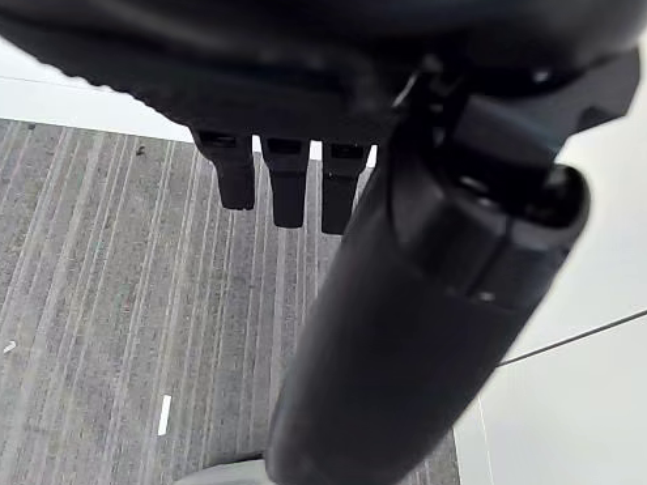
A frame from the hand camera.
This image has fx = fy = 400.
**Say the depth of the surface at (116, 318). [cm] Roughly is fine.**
Roughly 62 centimetres.

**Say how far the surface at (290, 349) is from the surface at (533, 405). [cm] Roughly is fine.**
approx 35 centimetres

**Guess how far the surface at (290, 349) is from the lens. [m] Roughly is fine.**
Roughly 0.63 metres from the viewpoint.

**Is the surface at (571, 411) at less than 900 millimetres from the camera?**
yes

